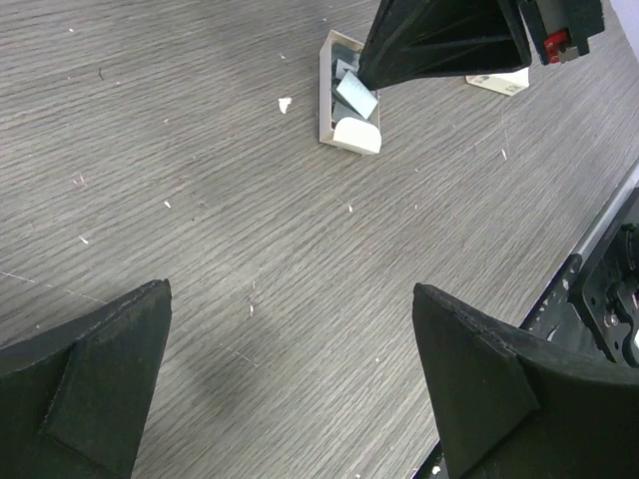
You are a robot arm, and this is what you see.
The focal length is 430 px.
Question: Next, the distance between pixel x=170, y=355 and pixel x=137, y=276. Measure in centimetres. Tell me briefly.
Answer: Looks like 3.2 centimeters.

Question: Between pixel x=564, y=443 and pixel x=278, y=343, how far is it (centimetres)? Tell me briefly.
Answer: I get 13.3 centimeters.

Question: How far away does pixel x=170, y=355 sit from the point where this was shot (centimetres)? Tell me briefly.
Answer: 16.1 centimeters.

